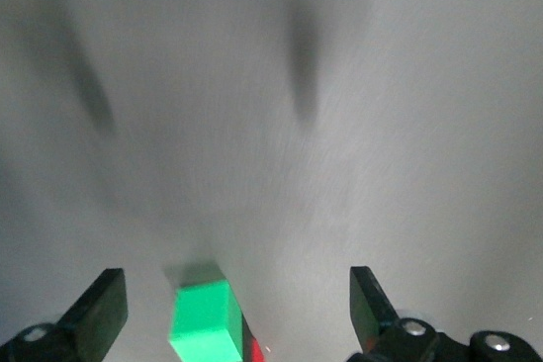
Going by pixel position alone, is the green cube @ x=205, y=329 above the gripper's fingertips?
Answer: No.
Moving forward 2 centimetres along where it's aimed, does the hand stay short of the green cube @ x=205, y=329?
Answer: yes
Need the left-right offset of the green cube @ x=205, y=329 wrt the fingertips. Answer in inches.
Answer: Roughly 0.9 inches left.
